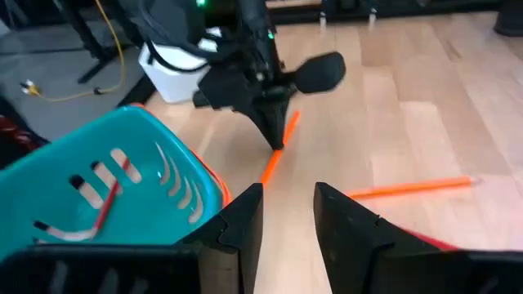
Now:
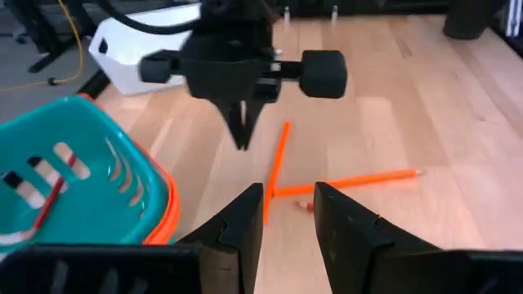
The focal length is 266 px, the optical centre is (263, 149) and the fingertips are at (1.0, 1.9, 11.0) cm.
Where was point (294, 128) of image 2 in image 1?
[337, 135]
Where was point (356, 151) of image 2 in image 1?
[403, 158]
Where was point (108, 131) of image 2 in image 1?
[162, 138]
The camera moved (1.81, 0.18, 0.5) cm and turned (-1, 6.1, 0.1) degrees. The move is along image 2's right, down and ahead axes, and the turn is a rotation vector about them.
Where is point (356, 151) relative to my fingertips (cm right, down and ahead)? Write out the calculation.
Match in image 1: (403, 158)
Lens distortion: small
Corrected for the turn = (403, 158) rotated by (1, -6.1, -0.1) degrees = (369, 153)
Disparity in x = 369 - 356 = 13 px
Pixels from centre = 369 - 263 = 106 px
Depth = (focal length * move right - pixels from centre * move ahead) / disparity = (266 * 1.81 - 106 * 0.5) / 13 = (481.46 - 53) / 13 = 428.46 / 13 = 33.0 cm
Right of the camera = (x - centre x) * depth / focal length = (356 - 263) * 33.0 / 266 = 11.5 cm
Down from the camera = (y - centre y) * depth / focal length = (151 - 149) * 33.0 / 266 = 0.2 cm
Offset = (right, down, depth) - fingertips = (11.5, 0.2, 33.0) - (1.0, 1.9, 11.0) = (10.5, -1.7, 22.0) cm
Between the fingers? no
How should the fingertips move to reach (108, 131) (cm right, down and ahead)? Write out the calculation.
Match in image 1: (162, 138)
Lens distortion: small, but there's too little parallax to triangulate reliably
Depth ≈ 25.1 cm
Right of the camera ≈ -14.9 cm
Down from the camera ≈ -1.7 cm
Offset = (right, down, depth) - fingertips = (-14.9, -1.7, 25.1) - (1.0, 1.9, 11.0) = (-15.9, -3.6, 14.1) cm
Between the fingers? no
